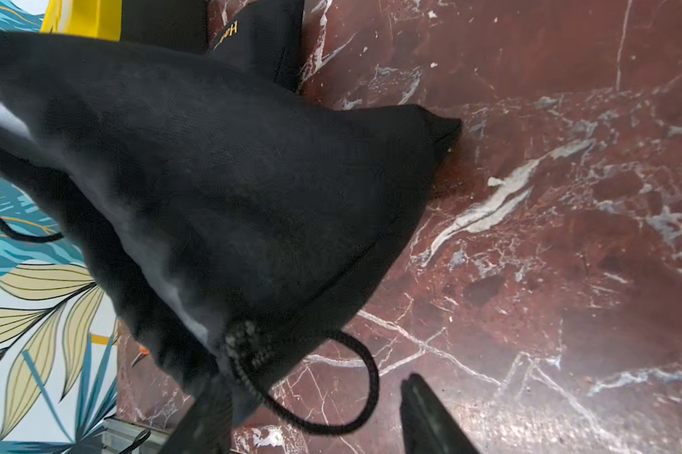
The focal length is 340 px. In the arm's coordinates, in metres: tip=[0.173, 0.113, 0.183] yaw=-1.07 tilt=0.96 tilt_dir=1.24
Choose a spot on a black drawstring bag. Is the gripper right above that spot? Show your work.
Black drawstring bag: at (236, 204)
Spot straight below the gripper: (503, 322)
Error right in the image: about -0.036 m
Error up in the image: about 0.054 m
Image right, in the arm's axes = (cos(yaw), sin(yaw)) = (cos(-1.07), sin(-1.07)) = (0.480, -0.877)
Image up, in the arm's axes = (-sin(yaw), cos(yaw)) = (0.877, 0.480)
Move = error right * image right + error up * image up = -0.036 * (0.480, -0.877) + 0.054 * (0.877, 0.480) = (0.030, 0.057) m
Goal = tip + move = (0.173, 0.113) + (0.030, 0.057) = (0.203, 0.170) m
Distance to move = sqrt(0.030^2 + 0.057^2) = 0.064 m
Lined up (within 0.02 m)? 0.064 >= 0.02, so no
